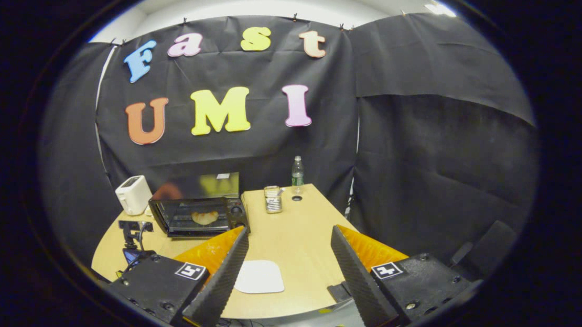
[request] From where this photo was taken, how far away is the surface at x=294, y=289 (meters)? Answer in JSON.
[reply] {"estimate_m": 0.314}
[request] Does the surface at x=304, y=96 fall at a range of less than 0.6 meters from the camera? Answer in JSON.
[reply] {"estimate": false}
